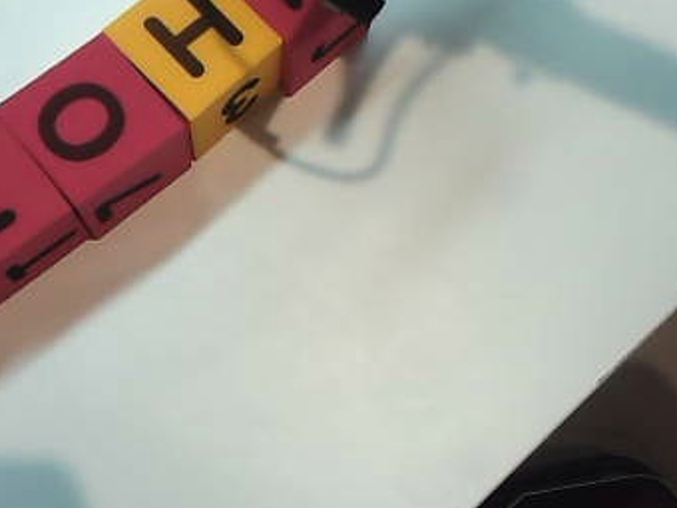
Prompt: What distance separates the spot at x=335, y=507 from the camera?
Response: 0.361 m.

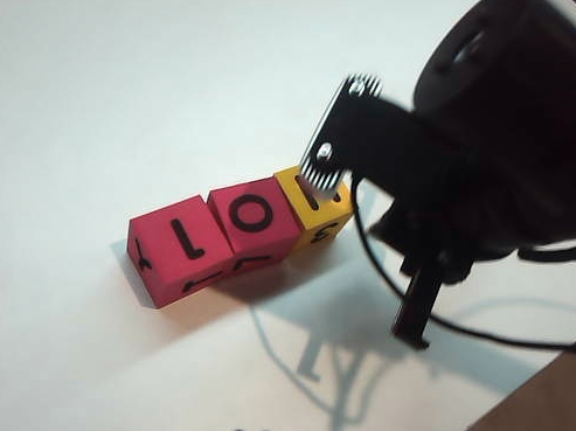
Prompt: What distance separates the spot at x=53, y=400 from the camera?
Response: 0.326 m.

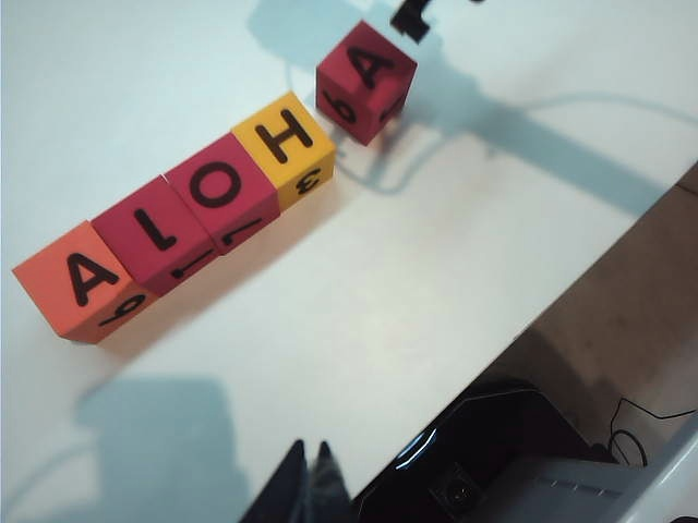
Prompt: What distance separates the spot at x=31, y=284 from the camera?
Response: 0.283 m.

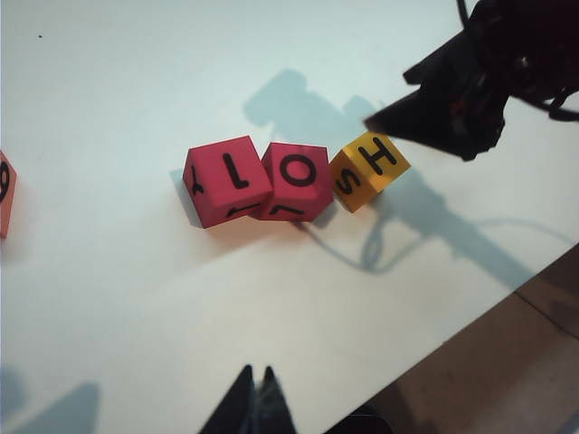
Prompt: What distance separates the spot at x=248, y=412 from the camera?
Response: 0.082 m.

